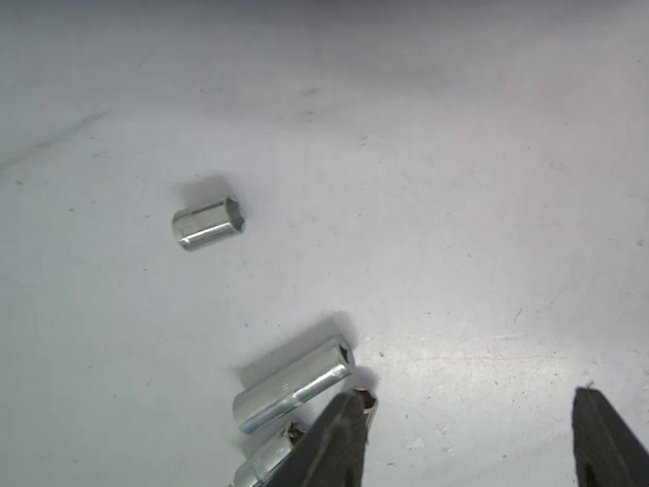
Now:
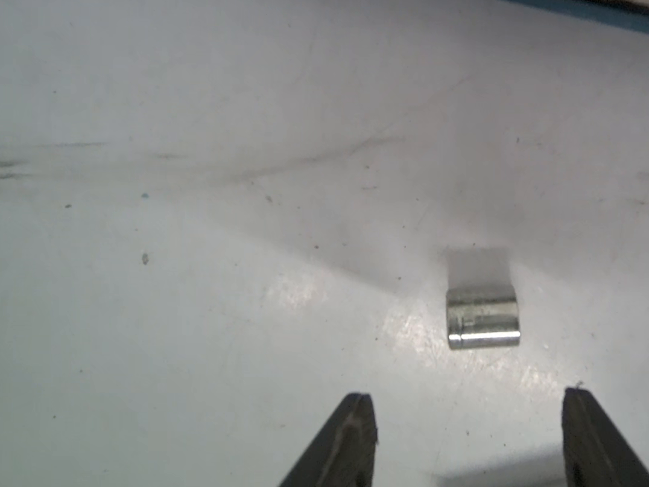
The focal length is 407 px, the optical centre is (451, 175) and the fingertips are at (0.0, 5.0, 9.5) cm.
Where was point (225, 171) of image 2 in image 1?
out of view
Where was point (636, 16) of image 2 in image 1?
out of view
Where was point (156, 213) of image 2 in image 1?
out of view
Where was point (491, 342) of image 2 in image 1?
[212, 236]
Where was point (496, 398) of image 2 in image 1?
[258, 289]
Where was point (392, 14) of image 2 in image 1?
[75, 24]
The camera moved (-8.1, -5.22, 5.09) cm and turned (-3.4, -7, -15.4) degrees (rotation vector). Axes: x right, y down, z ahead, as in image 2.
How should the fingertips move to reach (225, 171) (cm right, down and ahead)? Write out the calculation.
Same point in image 1: out of view, so can't triangulate
Depth ≈ 11.0 cm
Right of the camera = (x - centre x) * depth / focal length = (225 - 451) * 11.0 / 407 = -6.1 cm
Down from the camera = (y - centre y) * depth / focal length = (171 - 175) * 11.0 / 407 = -0.1 cm
From the fingertips = (right, down, depth) - fingertips = (-6.1, -0.1, 11.0) - (0.0, 5.0, 9.5) = (-6.1, -5.1, 1.5) cm
Between the fingers? no
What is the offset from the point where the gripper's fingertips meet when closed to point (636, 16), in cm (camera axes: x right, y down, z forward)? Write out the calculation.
Same point in image 1: out of view, so can't triangulate
Depth ≈ 9.0 cm
Right of the camera ≈ 4.1 cm
Down from the camera ≈ -3.3 cm
From the fingertips = (right, down, depth) - fingertips = (4.1, -3.3, 9.0) - (0.0, 5.0, 9.5) = (4.1, -8.3, -0.5) cm
Between the fingers? no
